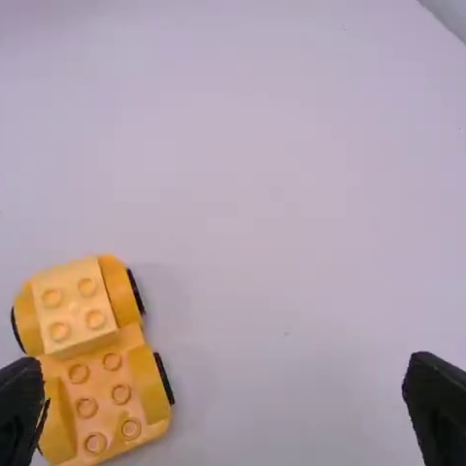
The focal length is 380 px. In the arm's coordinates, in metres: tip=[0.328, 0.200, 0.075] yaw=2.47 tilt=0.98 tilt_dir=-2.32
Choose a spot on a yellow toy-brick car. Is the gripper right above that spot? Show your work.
Yellow toy-brick car: at (77, 313)
Where the gripper would land: (201, 416)
Error right in the picture ≈ -0.060 m
Error up in the picture ≈ 0.039 m
Picture right, in the arm's axes = (cos(yaw), sin(yaw)) = (cos(2.47), sin(2.47)) = (-0.783, 0.622)
Picture up, in the arm's axes = (-sin(yaw), cos(yaw)) = (-0.622, -0.783)
Move = error right × picture right + error up × picture up = -0.060 × (-0.783, 0.622) + 0.039 × (-0.622, -0.783) = (0.023, -0.068) m
Goal = tip + move = (0.328, 0.200) + (0.023, -0.068) = (0.351, 0.132) m
Distance to move = √(0.023² + (-0.068)²) = 0.072 m
Lined up (within 0.02 m)? 0.072 ≥ 0.02, so no
